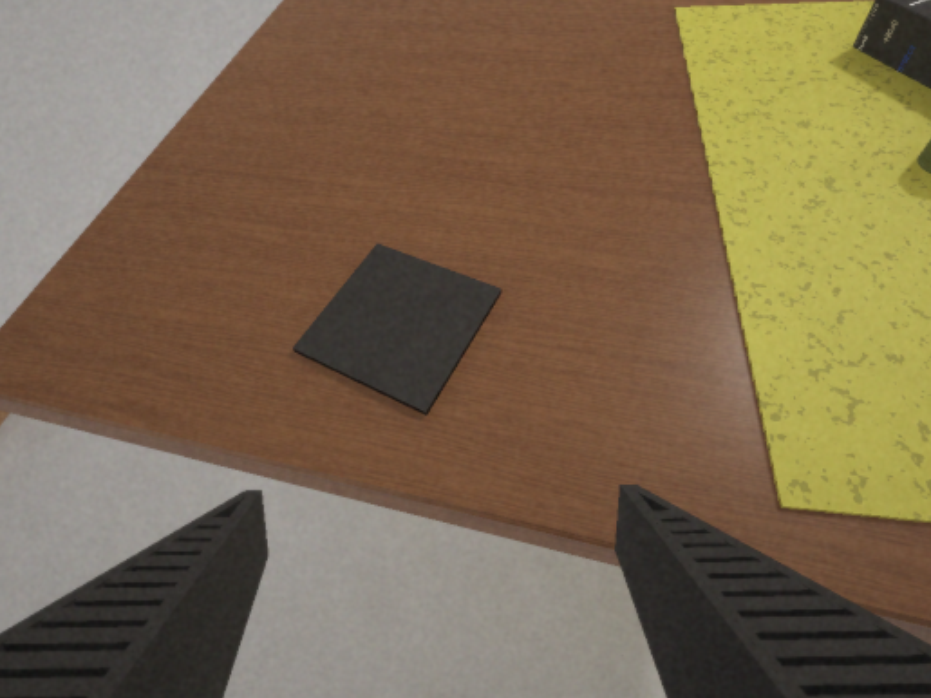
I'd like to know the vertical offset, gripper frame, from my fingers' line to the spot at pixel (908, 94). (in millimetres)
118 mm up
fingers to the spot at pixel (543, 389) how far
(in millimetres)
159 mm
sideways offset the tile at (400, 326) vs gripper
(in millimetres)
21 mm left
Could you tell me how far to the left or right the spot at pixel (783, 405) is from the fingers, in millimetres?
158 mm right
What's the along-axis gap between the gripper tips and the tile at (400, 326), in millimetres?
181 mm
